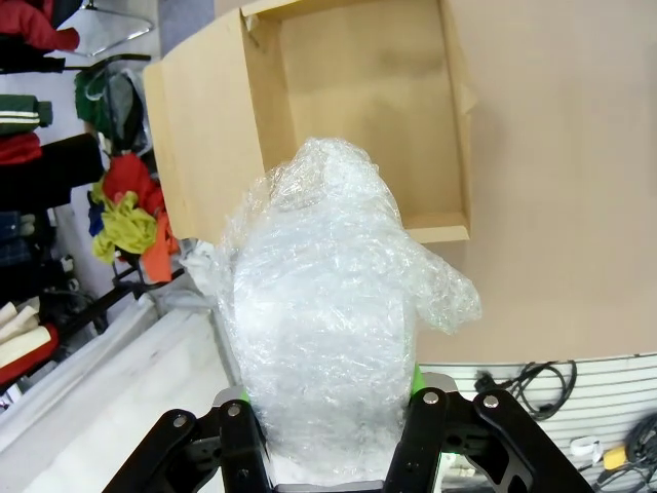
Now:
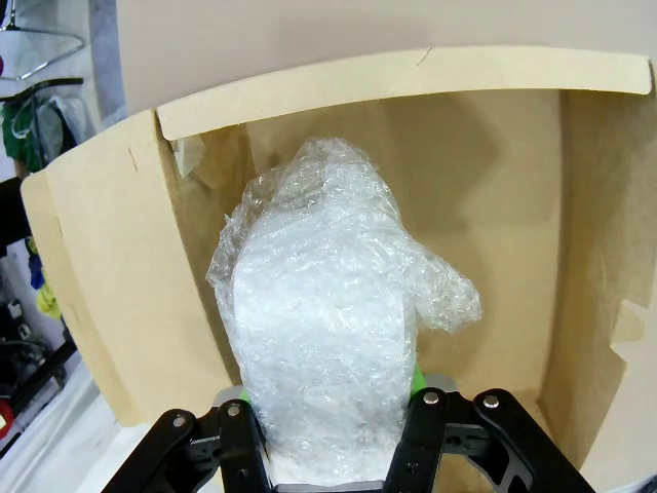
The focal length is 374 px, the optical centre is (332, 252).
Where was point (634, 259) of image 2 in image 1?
[460, 59]
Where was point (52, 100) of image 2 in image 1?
[124, 71]
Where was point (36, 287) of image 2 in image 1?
[93, 233]
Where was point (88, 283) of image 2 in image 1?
[183, 112]
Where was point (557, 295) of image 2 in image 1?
[457, 120]
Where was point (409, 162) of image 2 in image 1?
[359, 46]
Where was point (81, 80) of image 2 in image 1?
[149, 57]
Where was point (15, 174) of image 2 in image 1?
[85, 131]
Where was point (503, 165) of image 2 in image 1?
[409, 44]
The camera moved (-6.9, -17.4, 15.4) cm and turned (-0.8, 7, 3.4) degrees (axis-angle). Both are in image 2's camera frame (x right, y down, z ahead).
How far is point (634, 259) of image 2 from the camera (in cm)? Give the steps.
In image 1: (460, 59)
Lens distortion: too large to triangulate
Estimated depth ≈ 12.6 cm
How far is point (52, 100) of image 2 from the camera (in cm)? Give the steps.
In image 1: (124, 71)
Lens distortion: too large to triangulate
Estimated depth ≈ 96.3 cm
